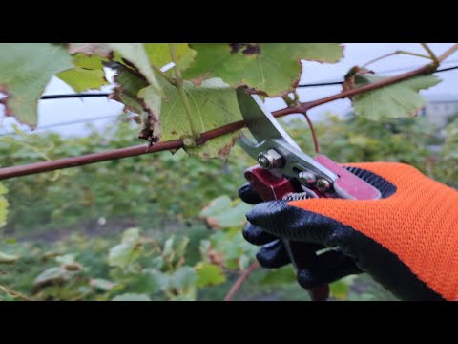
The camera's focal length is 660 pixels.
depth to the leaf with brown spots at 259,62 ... 44.7 cm
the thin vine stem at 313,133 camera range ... 55.3 cm
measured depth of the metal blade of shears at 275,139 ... 52.0 cm
